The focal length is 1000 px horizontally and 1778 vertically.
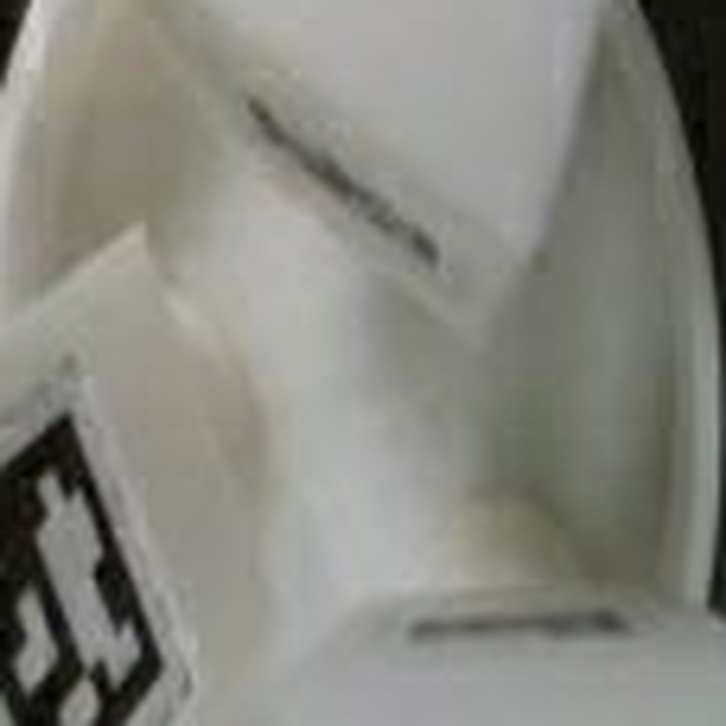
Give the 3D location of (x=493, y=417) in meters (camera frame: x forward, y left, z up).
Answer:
(0.157, -0.021, -0.005)

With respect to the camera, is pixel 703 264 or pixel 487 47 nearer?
pixel 487 47

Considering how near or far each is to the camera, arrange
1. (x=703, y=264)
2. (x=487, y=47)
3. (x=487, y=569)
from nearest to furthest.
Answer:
1. (x=487, y=47)
2. (x=703, y=264)
3. (x=487, y=569)

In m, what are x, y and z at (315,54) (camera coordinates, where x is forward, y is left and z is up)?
(0.069, 0.003, 0.012)

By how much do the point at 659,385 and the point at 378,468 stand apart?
0.045 m

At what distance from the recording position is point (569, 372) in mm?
151

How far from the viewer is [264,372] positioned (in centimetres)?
16.4

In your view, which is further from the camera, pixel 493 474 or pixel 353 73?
pixel 493 474

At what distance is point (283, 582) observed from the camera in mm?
166

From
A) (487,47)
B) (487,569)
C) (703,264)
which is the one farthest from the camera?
(487,569)

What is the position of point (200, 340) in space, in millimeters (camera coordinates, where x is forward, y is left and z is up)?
(161, 25, 2)

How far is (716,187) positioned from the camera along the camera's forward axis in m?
0.153

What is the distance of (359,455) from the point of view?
0.162 m

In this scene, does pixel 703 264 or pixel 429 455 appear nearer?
pixel 703 264

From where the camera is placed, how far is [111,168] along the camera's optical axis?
0.160 metres

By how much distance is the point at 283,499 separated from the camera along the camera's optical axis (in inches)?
6.50

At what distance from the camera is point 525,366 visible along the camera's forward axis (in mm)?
154

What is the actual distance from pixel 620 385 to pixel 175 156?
2.81 inches

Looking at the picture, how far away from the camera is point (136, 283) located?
0.138 meters

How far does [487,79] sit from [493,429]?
0.093 meters

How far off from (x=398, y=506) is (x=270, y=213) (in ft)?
0.108

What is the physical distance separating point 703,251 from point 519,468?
3.7 cm

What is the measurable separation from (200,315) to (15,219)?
0.027 m
